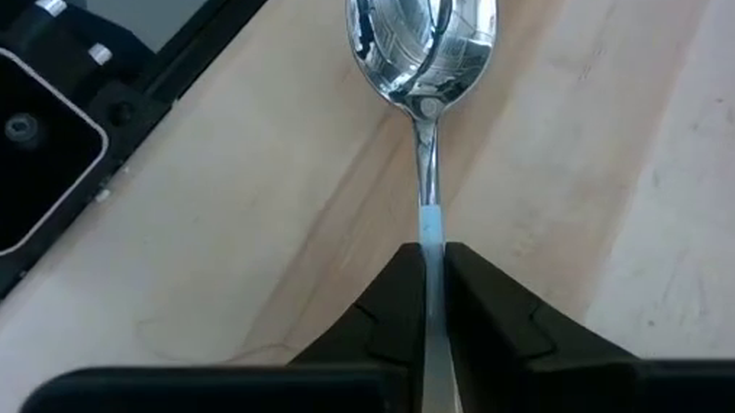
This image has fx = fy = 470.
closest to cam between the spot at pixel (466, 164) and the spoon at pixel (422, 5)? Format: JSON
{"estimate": "spoon at pixel (422, 5)"}
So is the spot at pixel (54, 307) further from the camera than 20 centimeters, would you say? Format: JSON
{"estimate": false}
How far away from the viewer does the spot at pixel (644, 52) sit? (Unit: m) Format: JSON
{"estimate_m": 0.143}
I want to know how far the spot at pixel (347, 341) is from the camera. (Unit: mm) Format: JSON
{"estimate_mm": 65}
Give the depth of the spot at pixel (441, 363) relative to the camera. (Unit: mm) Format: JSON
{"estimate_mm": 99}
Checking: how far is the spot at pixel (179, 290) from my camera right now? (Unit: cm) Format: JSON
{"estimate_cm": 13.1}
